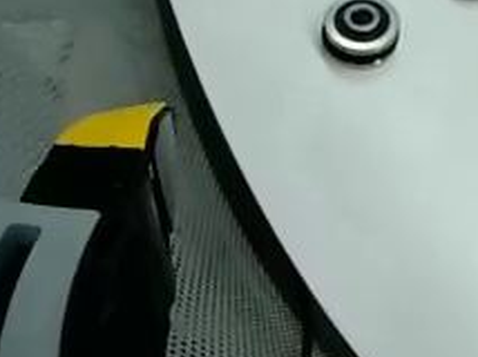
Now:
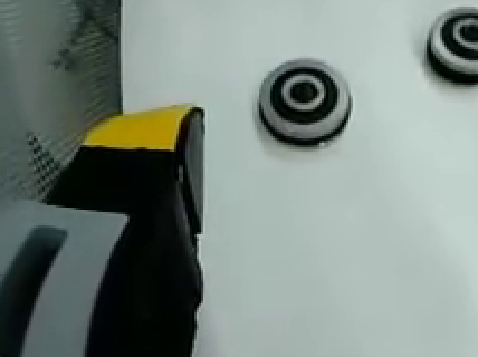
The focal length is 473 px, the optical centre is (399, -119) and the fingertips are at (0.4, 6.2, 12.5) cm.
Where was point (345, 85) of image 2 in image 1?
[392, 9]
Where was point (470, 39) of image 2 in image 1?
out of view
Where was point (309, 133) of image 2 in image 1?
[368, 50]
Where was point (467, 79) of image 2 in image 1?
out of view
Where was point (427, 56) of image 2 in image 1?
out of view
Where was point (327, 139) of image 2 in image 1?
[382, 56]
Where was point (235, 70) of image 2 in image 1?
[287, 13]
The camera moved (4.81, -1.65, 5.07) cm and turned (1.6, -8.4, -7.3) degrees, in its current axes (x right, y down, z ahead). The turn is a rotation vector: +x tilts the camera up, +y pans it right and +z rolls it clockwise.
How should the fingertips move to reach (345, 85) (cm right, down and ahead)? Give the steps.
In image 1: (392, 9)
Lens distortion: noticeable, but triangulation still works here
Without the rotation = (392, 9) rotated by (-1.6, 8.4, 7.3) degrees = (444, 27)
Parallax in x = 444 - 345 = 99 px
Pixels from centre = 444 - 399 = 45 px
Depth = (focal length * move right - pixels from centre * move ahead) / parallax = (473 * 4.81 - 45 * 5.07) / 99 = (2275.13 - 228.15) / 99 = 2046.98 / 99 = 20.7 cm
Right of the camera ≈ -2.6 cm
Down from the camera ≈ 9.6 cm
From the fingertips = (right, down, depth) - fingertips = (-2.6, 9.6, 20.7) - (0.4, 6.2, 12.5) = (-3.0, 3.4, 8.2) cm
Between the fingers? no
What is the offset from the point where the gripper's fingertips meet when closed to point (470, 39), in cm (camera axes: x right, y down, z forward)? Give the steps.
In image 1: out of view, so can't triangulate
Depth by eye ≈ 23.3 cm
Right of the camera ≈ 3.6 cm
Down from the camera ≈ 8.1 cm
From the fingertips = (right, down, depth) - fingertips = (3.6, 8.1, 23.3) - (0.4, 6.2, 12.5) = (3.2, 1.9, 10.8) cm
Between the fingers? no
